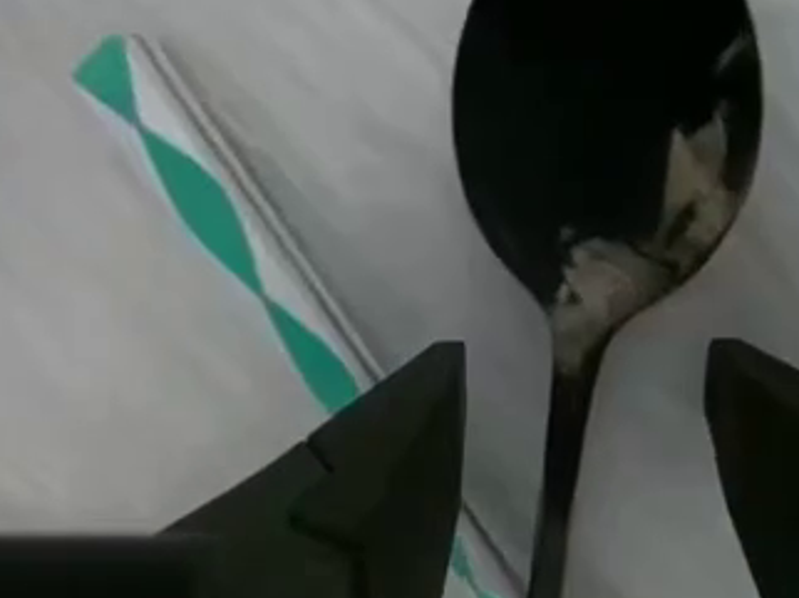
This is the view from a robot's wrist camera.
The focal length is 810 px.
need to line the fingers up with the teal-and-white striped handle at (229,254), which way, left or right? left
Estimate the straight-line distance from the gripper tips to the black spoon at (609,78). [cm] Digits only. 3.9
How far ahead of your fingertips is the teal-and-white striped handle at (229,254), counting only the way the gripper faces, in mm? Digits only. 17
